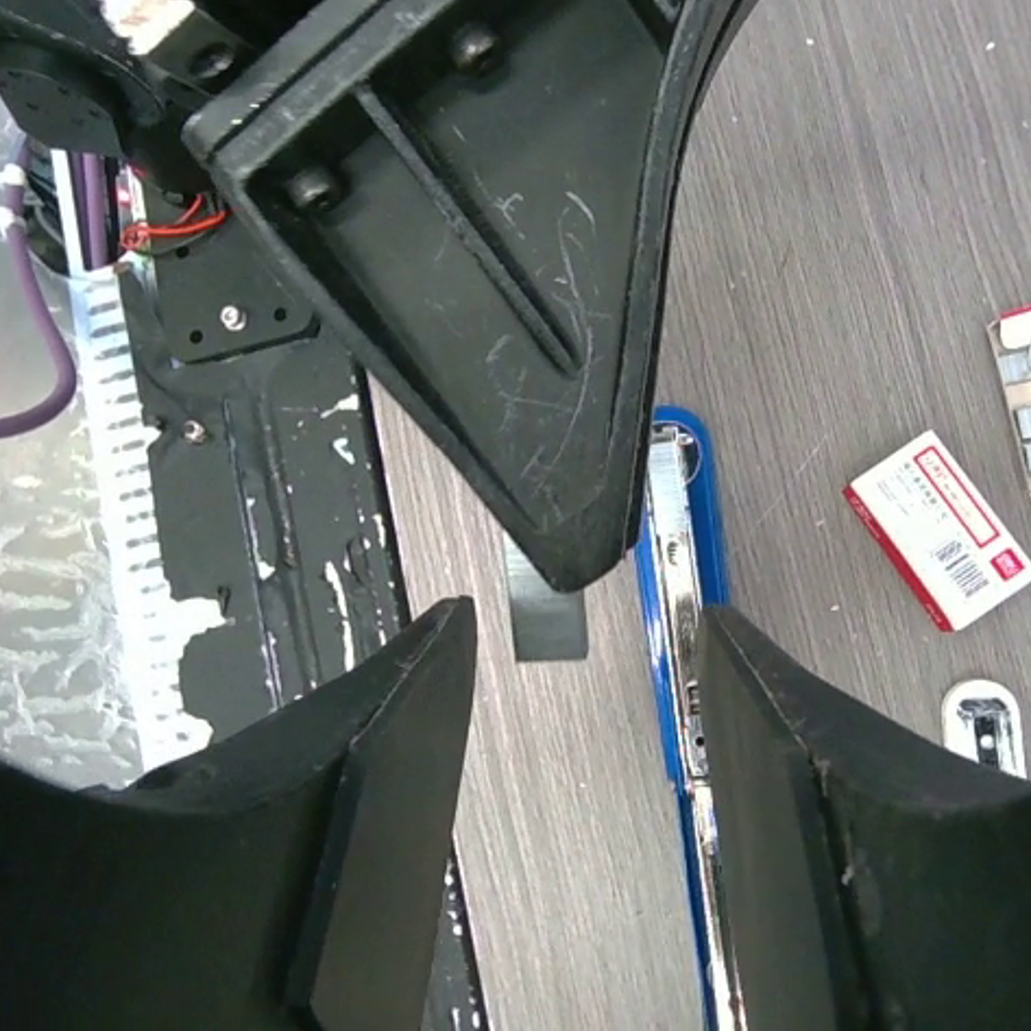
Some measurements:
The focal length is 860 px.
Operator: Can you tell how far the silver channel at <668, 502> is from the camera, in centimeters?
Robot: 32.3 cm
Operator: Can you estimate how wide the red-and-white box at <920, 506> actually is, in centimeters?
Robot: 4.1 cm
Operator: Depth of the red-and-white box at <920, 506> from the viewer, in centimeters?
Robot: 32.4 cm
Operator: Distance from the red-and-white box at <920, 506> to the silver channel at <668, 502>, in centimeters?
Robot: 9.6 cm
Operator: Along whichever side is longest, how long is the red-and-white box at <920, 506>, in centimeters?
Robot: 6.8 cm
